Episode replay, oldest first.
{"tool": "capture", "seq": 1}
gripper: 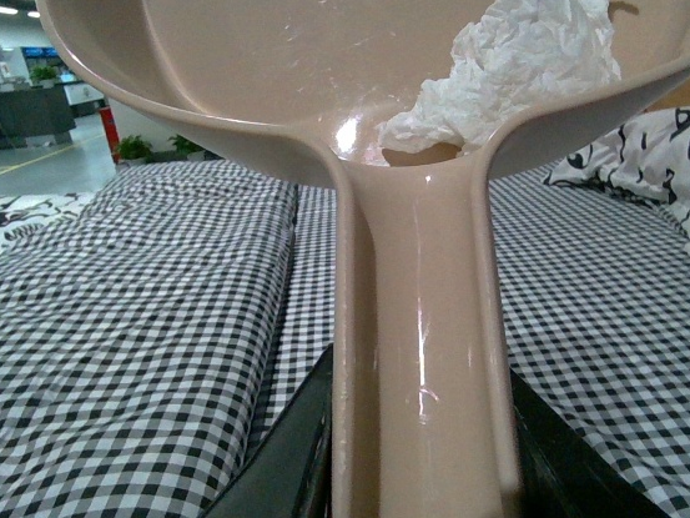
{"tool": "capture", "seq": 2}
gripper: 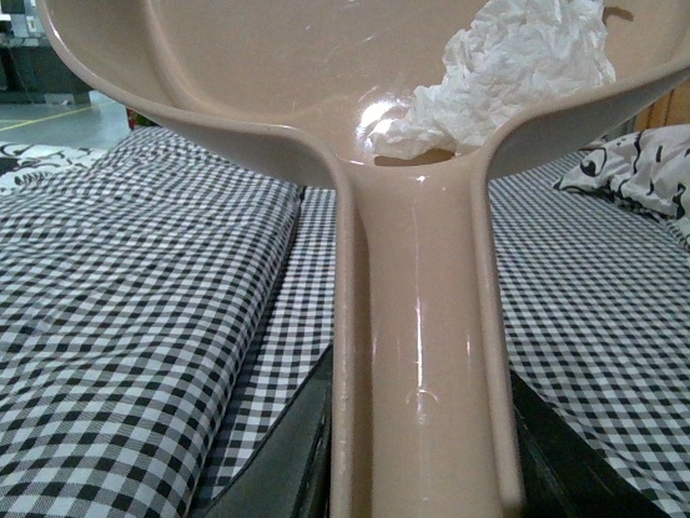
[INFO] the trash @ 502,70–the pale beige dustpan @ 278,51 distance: 3.2 inches
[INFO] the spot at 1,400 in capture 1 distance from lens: 18.8 inches
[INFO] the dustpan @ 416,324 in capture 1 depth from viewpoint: 3.5 inches
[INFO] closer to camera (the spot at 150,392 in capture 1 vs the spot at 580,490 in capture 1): the spot at 580,490 in capture 1
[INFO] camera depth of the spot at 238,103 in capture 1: 7.2 inches
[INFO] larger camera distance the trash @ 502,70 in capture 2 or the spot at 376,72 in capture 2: the spot at 376,72 in capture 2
